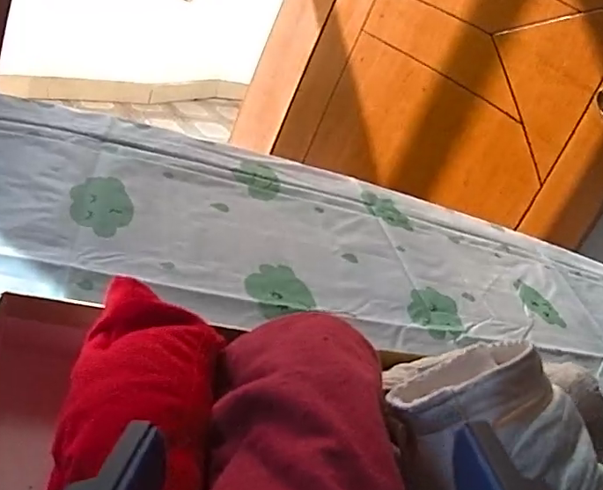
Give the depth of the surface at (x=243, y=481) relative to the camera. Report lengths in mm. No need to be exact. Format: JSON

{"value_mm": 138}

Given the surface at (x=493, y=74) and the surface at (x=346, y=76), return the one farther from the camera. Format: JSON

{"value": "surface at (x=346, y=76)"}

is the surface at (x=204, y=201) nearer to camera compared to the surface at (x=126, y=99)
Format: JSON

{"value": true}

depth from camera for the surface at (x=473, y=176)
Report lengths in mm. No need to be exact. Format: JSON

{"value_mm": 1000}

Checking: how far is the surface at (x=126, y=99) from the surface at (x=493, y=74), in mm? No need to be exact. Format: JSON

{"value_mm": 1973}

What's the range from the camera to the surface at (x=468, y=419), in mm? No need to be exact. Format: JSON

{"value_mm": 166}

